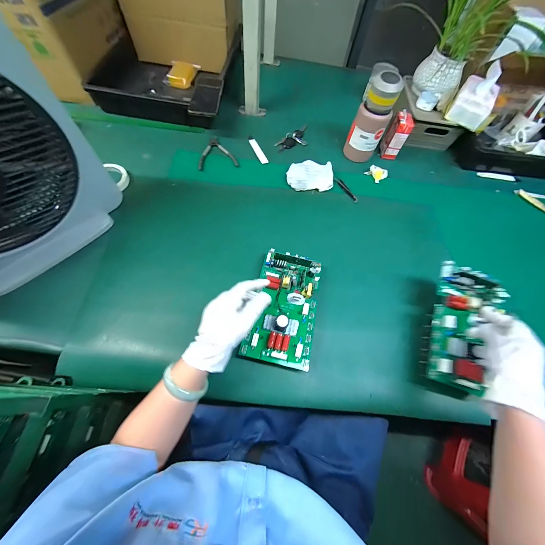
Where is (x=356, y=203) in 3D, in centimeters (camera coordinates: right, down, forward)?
(22.3, -18.4, 62.1)

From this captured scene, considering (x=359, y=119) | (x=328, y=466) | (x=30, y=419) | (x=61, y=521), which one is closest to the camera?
(x=61, y=521)

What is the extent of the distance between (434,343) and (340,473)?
29.5cm

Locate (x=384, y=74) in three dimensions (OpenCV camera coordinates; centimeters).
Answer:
(26.1, -46.1, 54.3)

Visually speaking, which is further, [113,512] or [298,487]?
[298,487]

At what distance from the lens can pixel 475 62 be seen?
66.7 centimetres

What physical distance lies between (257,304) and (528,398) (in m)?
0.384

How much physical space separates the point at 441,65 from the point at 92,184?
3.114 ft

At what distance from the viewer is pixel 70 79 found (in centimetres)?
65.6

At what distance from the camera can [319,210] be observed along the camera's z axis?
2.028 ft

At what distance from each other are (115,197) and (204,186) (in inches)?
8.13

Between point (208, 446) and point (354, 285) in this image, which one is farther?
point (354, 285)

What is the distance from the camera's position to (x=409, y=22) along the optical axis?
2.735 ft

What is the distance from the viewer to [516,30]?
0.696 metres

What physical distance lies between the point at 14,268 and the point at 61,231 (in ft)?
0.339

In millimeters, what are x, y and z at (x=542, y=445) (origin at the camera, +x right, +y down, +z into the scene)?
(326, 209, 281)

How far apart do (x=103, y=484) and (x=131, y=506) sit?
0.043 m

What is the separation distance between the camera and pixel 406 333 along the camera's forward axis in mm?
483

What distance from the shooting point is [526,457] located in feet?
0.933

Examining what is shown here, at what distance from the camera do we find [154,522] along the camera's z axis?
8.84 inches

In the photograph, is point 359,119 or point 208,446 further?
point 359,119

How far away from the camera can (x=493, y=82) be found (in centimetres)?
60.1

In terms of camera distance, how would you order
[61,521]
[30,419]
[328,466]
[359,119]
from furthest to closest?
[359,119]
[328,466]
[30,419]
[61,521]
